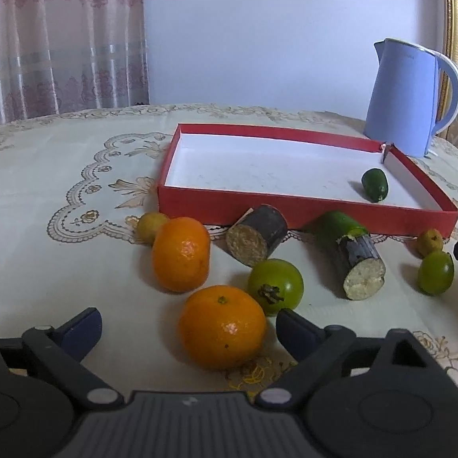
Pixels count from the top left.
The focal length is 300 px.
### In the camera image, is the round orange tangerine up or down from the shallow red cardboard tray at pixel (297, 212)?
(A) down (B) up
A

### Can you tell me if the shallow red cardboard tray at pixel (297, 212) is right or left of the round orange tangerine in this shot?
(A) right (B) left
A

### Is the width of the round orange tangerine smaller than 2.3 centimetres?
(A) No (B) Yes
A

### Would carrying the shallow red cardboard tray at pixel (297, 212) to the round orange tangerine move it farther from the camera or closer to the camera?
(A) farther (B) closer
B

